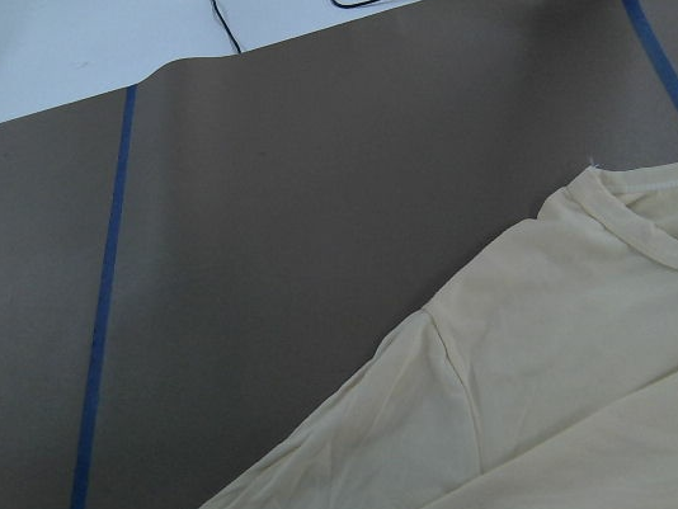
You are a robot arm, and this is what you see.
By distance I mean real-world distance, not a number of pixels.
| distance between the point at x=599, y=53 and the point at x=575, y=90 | 3.5 cm |
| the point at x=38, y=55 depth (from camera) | 76.8 cm |
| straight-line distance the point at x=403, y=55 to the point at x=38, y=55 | 56.3 cm |
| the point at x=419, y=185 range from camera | 38.9 cm |
